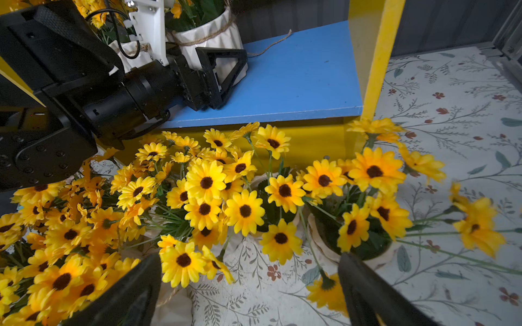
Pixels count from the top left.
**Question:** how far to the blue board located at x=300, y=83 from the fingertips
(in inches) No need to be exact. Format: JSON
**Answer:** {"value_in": 8}

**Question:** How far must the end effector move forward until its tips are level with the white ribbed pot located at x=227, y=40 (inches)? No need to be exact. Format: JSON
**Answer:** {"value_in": 9}

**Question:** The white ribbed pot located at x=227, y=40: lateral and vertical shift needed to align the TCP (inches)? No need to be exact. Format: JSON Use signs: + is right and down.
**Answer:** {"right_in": -2, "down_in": -4}

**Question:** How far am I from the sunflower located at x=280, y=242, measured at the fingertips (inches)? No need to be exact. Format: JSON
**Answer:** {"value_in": 3}

